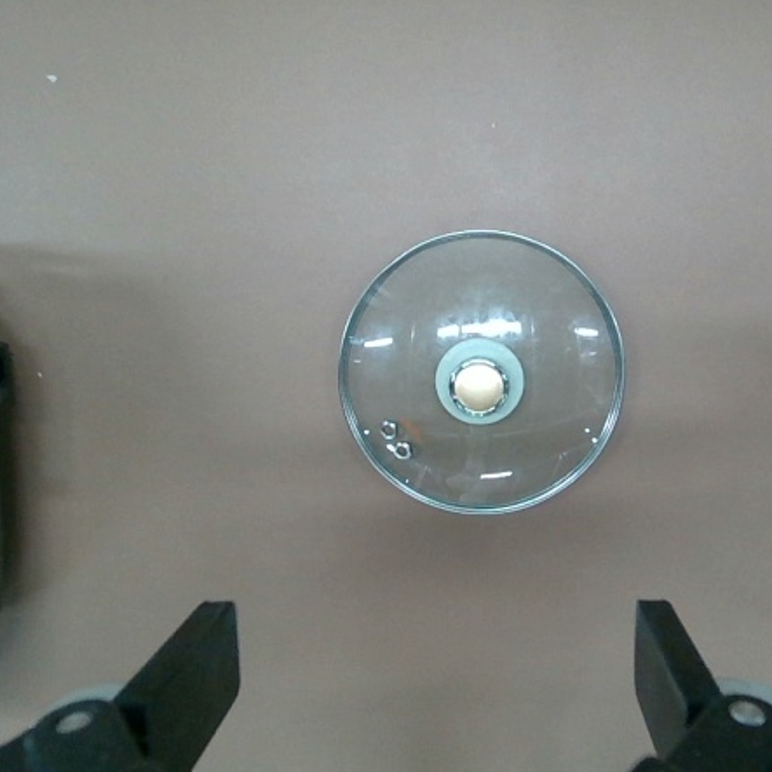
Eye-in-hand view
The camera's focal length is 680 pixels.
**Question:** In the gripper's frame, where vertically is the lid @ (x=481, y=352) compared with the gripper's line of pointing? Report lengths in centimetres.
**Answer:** 3.6 up

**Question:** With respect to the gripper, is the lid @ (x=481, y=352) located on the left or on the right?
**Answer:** right

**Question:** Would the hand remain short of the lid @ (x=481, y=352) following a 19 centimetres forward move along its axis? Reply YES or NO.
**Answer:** YES

